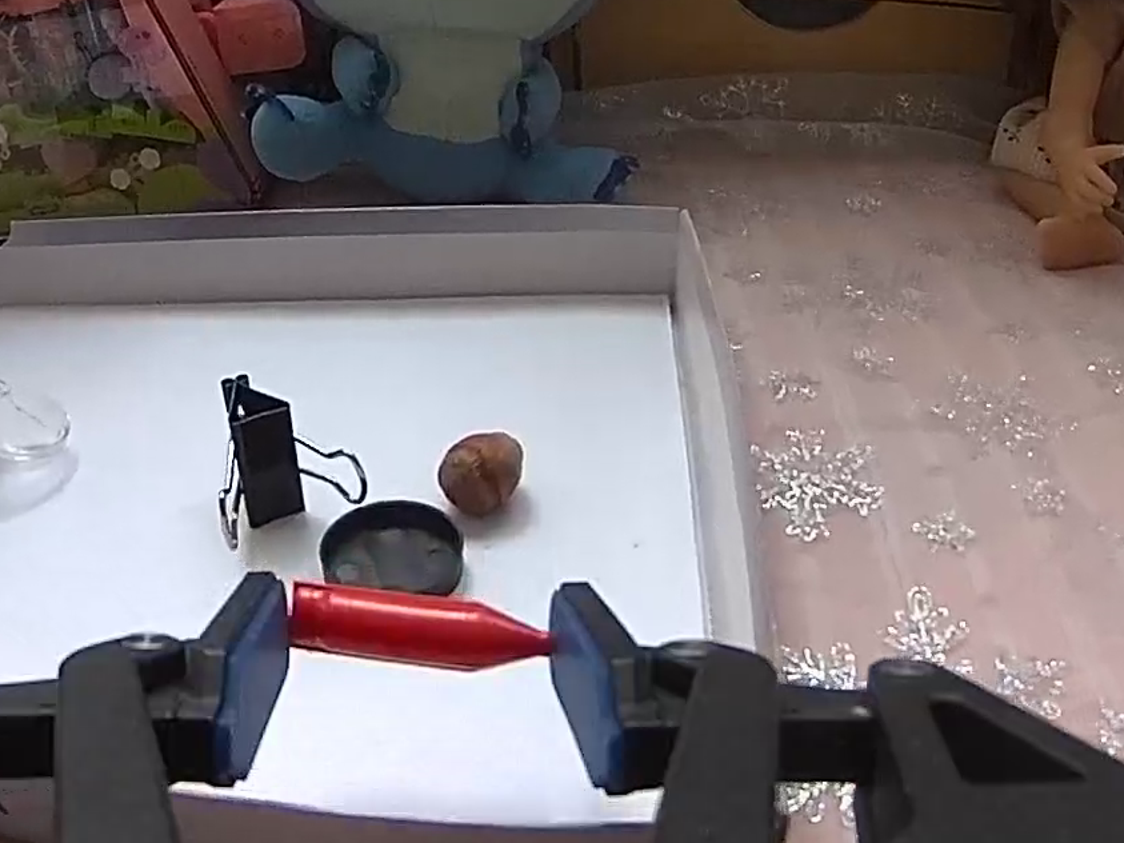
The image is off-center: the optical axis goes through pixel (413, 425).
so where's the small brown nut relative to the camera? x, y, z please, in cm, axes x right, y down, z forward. 1.7, 2.6, 24.3
